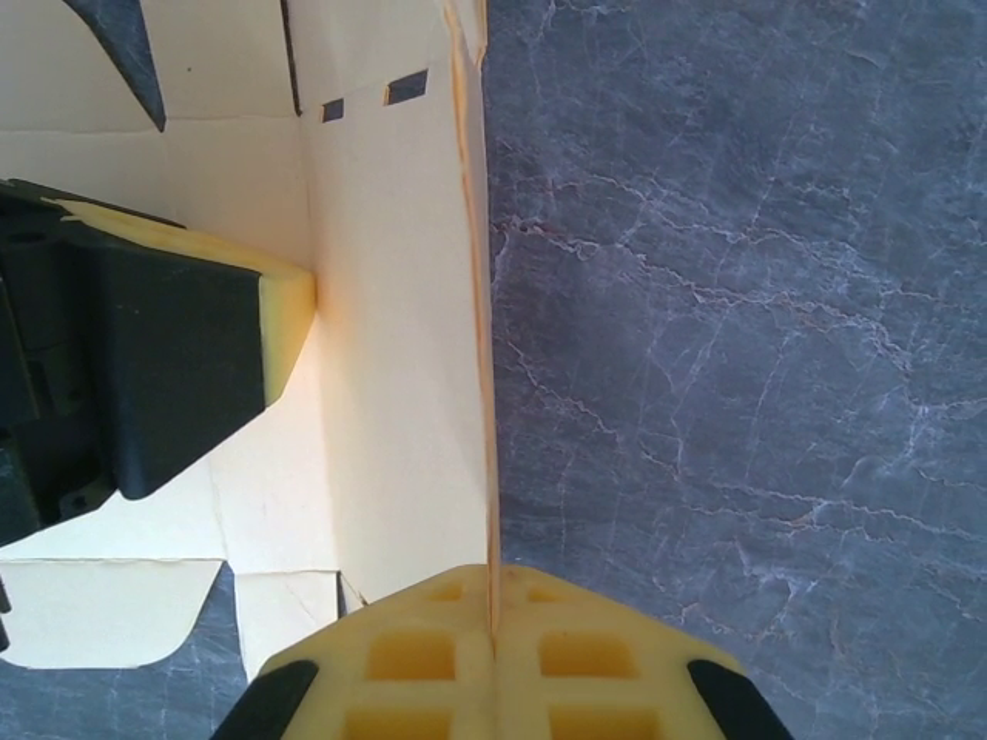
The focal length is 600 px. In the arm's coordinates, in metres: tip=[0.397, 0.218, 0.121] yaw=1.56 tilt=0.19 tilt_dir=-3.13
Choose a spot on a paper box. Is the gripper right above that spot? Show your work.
Paper box: at (293, 150)
Where the gripper would land: (502, 391)
Gap right in the picture: about -0.060 m
Gap up in the picture: about 0.073 m
Picture right, in the arm's axes = (cos(yaw), sin(yaw)) = (cos(1.56), sin(1.56)) = (0.011, 1.000)
Picture up, in the arm's axes = (-sin(yaw), cos(yaw)) = (-1.000, 0.011)
Move = gap right * picture right + gap up * picture up = -0.060 * (0.011, 1.000) + 0.073 * (-1.000, 0.011) = (-0.074, -0.059) m
Goal = tip + move = (0.397, 0.218) + (-0.074, -0.059) = (0.323, 0.159) m
Distance to move = sqrt((-0.074)^2 + (-0.059)^2) = 0.095 m
Lined up (within 0.02 m)? 0.095 >= 0.02, so no
